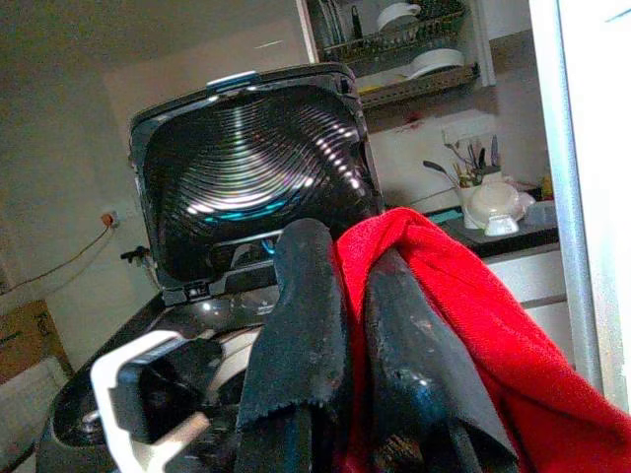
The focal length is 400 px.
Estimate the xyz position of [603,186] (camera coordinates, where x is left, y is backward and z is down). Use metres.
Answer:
(-0.220, -0.297, -0.032)

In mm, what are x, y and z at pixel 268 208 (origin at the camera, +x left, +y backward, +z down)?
(89, -792, -42)

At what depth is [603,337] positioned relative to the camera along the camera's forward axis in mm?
332

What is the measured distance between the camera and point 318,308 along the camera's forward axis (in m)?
0.064

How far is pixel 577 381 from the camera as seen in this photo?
0.246ft

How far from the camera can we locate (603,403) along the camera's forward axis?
7.3 cm

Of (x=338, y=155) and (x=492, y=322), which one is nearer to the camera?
(x=492, y=322)

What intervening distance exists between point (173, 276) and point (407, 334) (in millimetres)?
900

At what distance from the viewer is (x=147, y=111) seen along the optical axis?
2.730 ft

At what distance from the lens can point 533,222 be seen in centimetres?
102.0

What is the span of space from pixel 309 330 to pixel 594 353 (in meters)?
0.403

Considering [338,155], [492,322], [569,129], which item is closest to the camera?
[492,322]

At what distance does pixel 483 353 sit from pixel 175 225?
0.812 metres

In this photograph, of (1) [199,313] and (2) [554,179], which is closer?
(2) [554,179]

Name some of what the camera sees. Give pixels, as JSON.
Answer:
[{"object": "dish rack", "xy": [394, 39]}]

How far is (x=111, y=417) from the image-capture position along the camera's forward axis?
0.623 ft

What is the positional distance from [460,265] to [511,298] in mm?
14

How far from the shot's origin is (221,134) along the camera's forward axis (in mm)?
802
